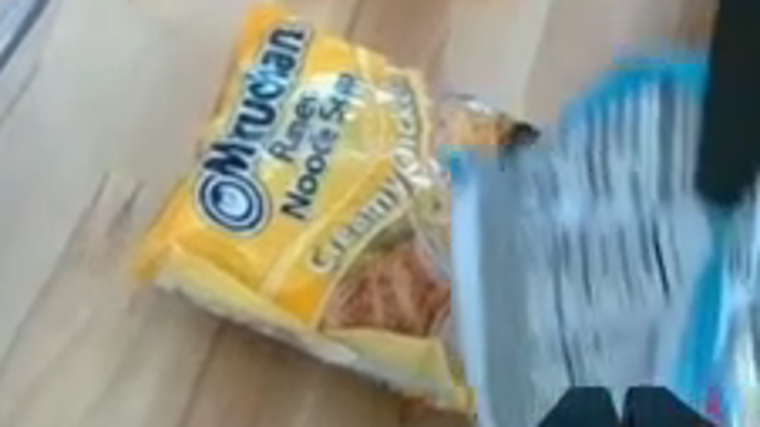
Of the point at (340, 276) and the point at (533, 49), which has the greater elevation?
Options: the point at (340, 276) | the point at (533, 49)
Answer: the point at (340, 276)
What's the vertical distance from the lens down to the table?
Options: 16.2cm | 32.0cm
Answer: 32.0cm
